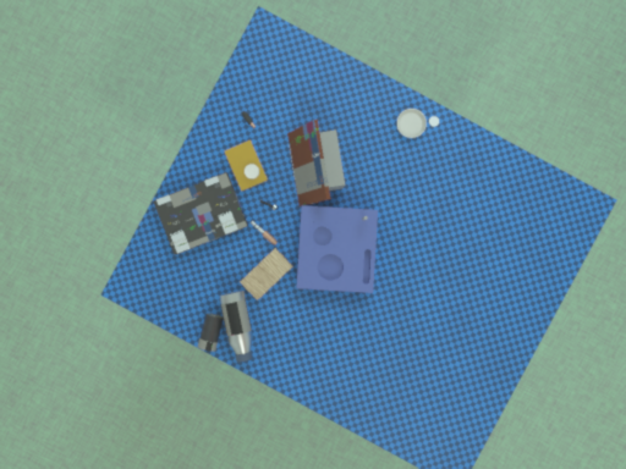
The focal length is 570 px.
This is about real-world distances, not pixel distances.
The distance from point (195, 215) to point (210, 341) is 22.5 centimetres.
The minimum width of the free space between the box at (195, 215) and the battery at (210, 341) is 11.9 centimetres.
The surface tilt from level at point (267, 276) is 0 degrees.
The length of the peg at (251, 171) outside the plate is 0.9 centimetres.
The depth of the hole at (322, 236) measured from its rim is 0.8 centimetres.
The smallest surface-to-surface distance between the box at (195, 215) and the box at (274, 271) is 6.3 centimetres.
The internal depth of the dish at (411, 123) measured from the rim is 0.8 centimetres.
